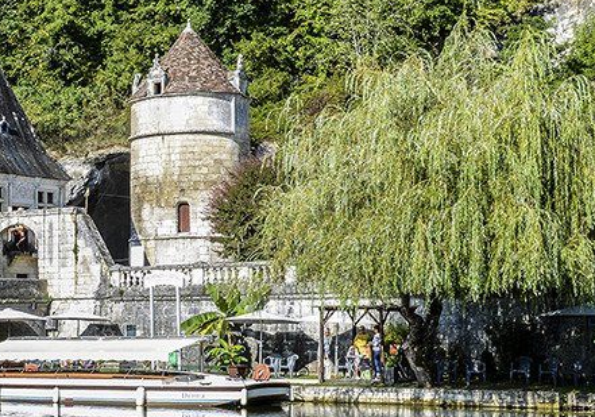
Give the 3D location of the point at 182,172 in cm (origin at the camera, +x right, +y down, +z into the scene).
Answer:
(-376, -119, 4670)

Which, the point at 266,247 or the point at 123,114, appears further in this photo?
the point at 123,114

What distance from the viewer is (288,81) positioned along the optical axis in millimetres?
54379

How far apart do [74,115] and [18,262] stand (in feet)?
30.3

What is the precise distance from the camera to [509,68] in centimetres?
2916

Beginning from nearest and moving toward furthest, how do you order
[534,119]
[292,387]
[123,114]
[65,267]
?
[534,119]
[292,387]
[65,267]
[123,114]

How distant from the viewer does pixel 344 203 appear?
29.4 m

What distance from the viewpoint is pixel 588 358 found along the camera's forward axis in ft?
103

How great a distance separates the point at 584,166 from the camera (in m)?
28.4

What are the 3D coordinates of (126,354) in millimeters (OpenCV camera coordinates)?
(-3945, 3351, 32961)

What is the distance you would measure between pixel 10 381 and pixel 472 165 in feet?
43.7

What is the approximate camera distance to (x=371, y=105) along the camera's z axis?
2938 centimetres

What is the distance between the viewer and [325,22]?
53390 millimetres

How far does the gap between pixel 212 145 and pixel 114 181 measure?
8.43 meters

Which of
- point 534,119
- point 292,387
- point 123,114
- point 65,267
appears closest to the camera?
point 534,119

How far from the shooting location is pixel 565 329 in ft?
105

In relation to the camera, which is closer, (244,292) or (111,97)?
(244,292)

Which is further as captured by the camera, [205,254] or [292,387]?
[205,254]

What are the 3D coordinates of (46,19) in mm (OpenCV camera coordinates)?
(-10355, -7789, 58512)

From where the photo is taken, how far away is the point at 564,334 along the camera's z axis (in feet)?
105

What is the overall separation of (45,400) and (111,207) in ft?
69.1

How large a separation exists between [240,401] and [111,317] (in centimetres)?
1184

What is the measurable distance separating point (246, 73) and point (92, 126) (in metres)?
6.25
